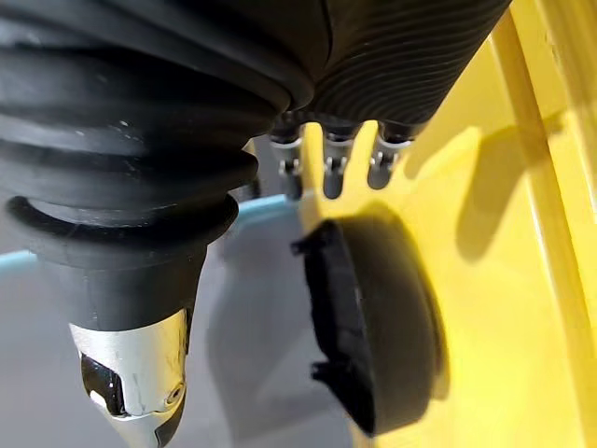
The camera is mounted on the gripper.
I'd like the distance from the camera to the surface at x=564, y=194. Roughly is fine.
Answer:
12 centimeters from the camera.
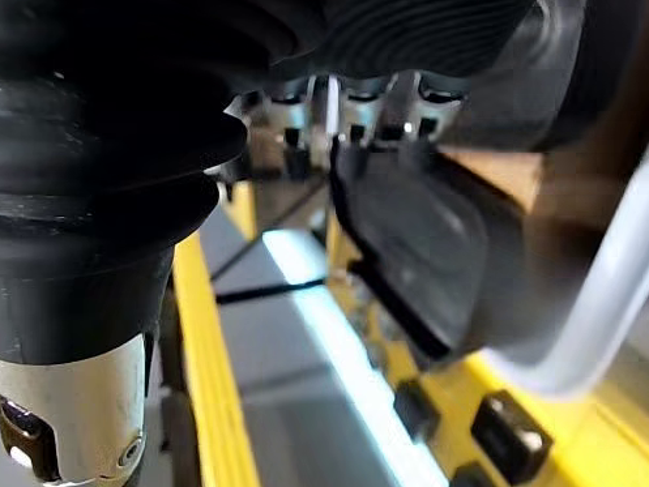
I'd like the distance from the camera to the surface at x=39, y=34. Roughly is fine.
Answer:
4 centimeters from the camera.
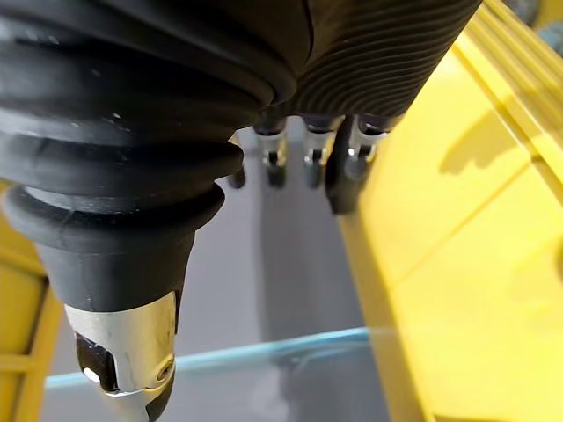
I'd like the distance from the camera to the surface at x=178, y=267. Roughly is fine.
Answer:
7 centimeters from the camera.
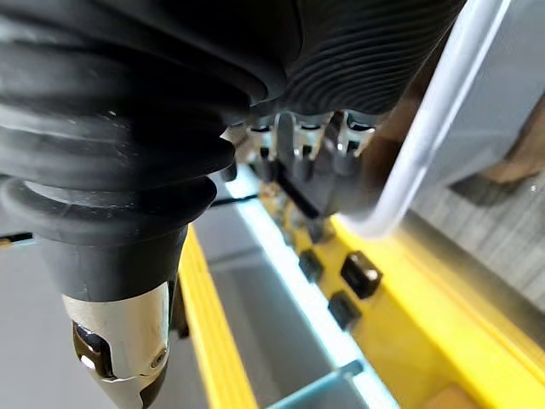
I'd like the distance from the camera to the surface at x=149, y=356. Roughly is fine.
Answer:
9 centimeters from the camera.
